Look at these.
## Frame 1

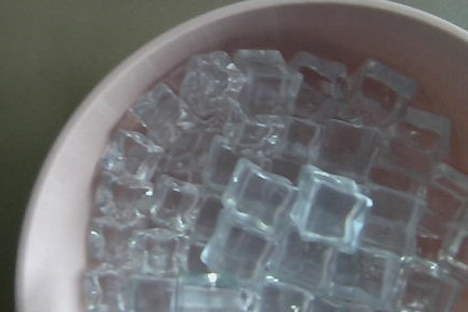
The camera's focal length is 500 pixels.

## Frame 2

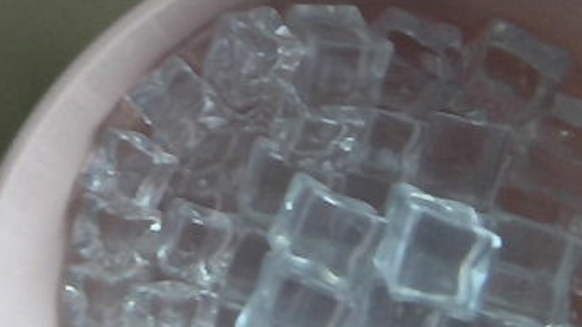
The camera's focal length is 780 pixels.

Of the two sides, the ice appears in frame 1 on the right.
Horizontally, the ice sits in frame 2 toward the right.
